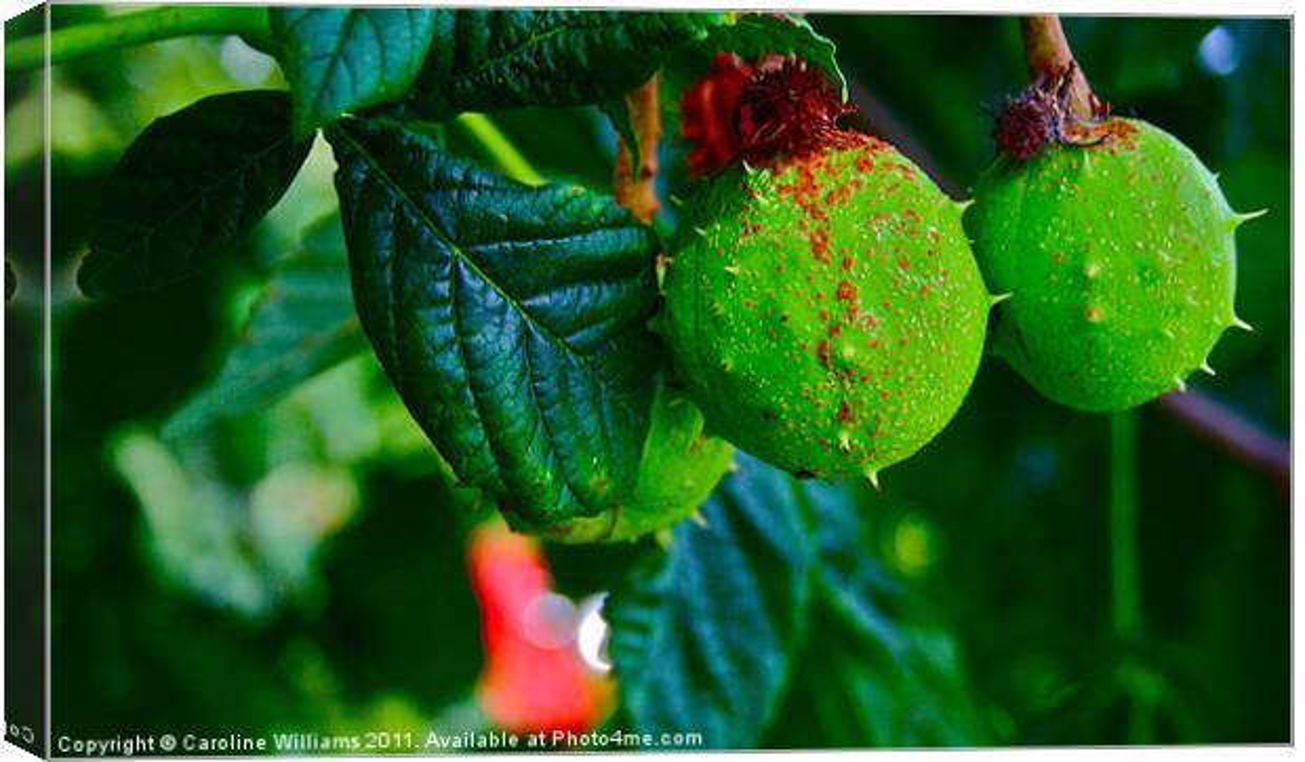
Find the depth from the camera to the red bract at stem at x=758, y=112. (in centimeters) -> 42.2
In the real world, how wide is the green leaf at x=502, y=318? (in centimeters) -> 4.3
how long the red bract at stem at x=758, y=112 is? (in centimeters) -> 2.4
